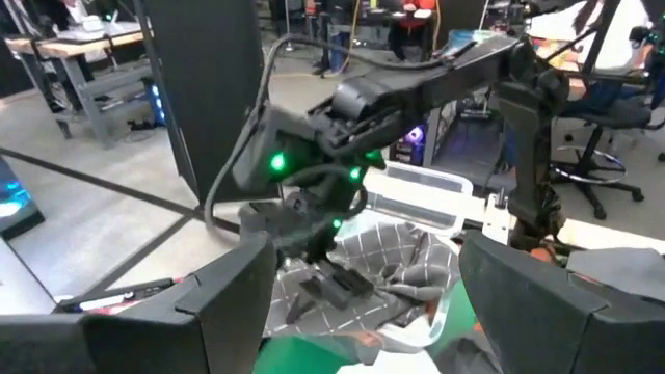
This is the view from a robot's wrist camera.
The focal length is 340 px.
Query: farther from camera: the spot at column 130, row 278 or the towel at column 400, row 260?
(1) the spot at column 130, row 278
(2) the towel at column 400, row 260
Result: 1
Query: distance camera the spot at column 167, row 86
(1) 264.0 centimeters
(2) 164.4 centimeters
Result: 2
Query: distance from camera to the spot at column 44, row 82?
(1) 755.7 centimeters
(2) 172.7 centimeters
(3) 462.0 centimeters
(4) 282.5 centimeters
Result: 4
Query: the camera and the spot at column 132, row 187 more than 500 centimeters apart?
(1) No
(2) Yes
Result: 1
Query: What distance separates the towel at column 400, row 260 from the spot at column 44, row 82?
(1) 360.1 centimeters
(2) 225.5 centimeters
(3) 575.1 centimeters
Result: 1
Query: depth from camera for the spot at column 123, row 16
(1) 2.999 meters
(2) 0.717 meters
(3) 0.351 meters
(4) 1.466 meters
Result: 1
